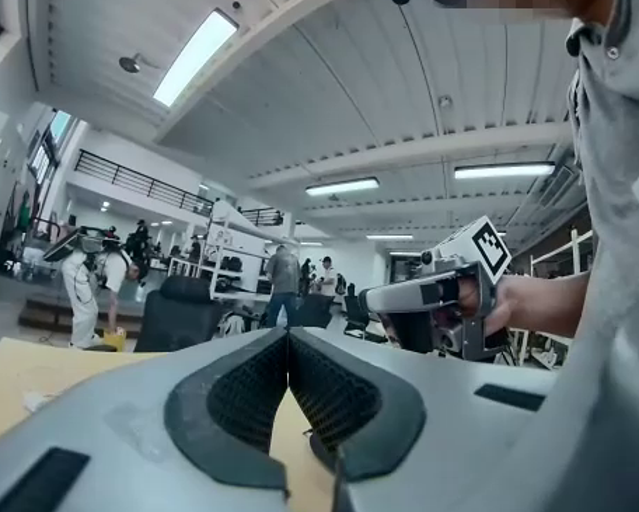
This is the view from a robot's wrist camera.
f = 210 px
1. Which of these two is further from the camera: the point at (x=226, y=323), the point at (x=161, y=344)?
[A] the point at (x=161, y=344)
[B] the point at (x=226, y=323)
[B]
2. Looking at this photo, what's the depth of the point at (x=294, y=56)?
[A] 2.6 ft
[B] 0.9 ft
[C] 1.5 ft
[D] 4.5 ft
[D]
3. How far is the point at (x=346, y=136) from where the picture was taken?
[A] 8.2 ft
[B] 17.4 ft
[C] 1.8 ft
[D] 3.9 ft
[A]
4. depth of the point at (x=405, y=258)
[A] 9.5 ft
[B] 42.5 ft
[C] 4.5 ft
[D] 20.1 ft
[D]
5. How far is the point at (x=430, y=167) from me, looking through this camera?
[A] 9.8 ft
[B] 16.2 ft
[A]
